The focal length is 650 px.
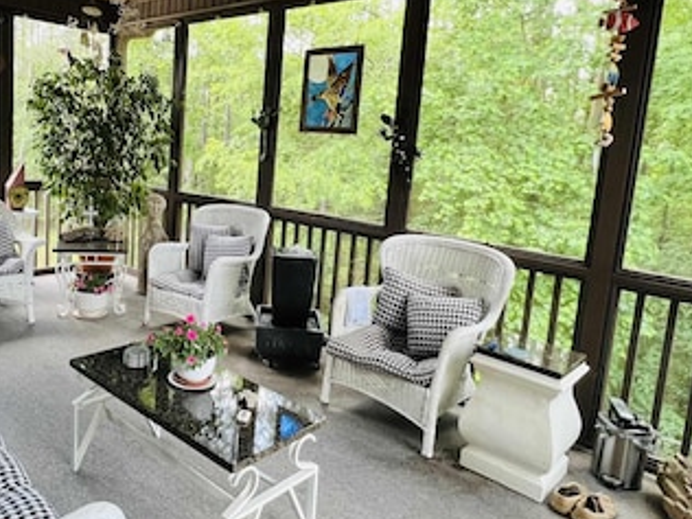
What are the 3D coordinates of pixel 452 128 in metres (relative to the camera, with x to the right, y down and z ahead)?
(0.70, -0.92, 4.85)

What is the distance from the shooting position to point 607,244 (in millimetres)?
3668

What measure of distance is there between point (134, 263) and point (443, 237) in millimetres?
3762

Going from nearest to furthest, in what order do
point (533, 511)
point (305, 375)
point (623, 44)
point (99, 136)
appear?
point (533, 511) < point (623, 44) < point (305, 375) < point (99, 136)

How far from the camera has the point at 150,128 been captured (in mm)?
5364

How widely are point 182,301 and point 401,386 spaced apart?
191 cm

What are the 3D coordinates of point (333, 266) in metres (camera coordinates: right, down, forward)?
(-0.12, 0.06, 4.94)

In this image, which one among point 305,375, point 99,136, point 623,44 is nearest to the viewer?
point 623,44

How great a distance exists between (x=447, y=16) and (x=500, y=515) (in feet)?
10.0

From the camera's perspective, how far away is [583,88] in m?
4.49

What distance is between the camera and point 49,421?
314 centimetres

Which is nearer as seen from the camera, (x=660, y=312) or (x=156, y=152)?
(x=660, y=312)

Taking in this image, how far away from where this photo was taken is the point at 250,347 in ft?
15.7

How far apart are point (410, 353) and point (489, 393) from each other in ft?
1.60

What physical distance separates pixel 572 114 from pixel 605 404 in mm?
1847

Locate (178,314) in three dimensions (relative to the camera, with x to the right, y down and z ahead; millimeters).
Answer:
(-1279, 416, 4756)

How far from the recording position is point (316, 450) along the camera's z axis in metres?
3.26

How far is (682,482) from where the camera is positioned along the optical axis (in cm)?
307

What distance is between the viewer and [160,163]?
5499 millimetres

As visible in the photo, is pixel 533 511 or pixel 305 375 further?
pixel 305 375

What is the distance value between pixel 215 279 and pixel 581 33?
9.35 feet

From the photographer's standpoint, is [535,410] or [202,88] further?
[202,88]

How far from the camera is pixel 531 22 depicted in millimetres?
4781
